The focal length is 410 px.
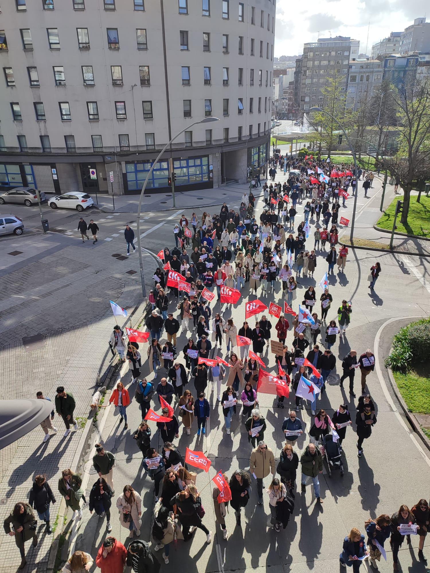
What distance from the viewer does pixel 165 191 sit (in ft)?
141

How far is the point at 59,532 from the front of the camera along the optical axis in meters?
8.16

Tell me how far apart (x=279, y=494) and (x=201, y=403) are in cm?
297

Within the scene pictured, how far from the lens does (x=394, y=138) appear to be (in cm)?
6012

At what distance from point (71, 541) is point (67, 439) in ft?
9.68

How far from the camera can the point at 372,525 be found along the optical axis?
712cm

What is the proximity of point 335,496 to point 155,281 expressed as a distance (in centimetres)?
1316

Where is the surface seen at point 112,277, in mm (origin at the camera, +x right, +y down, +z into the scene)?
(-5310, -484, 21078)

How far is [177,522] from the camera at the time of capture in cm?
799

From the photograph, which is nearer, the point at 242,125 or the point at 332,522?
the point at 332,522

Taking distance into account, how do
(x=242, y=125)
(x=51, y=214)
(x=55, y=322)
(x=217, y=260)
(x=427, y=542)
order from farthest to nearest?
(x=242, y=125)
(x=51, y=214)
(x=217, y=260)
(x=55, y=322)
(x=427, y=542)

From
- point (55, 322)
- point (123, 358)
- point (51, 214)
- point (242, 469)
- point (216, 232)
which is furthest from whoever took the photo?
point (51, 214)

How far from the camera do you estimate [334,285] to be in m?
20.1

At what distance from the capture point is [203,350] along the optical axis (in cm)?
1236

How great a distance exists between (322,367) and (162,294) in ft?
22.1

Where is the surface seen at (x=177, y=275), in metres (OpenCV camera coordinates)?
(-1.55, -0.47, 16.81)

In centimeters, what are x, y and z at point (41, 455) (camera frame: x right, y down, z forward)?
(-433, 422, 1013)

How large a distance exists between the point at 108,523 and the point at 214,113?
1638 inches

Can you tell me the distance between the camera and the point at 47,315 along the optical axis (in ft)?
56.6

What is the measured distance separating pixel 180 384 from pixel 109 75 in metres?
34.9

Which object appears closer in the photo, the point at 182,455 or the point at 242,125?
the point at 182,455

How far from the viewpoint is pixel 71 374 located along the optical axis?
13375mm
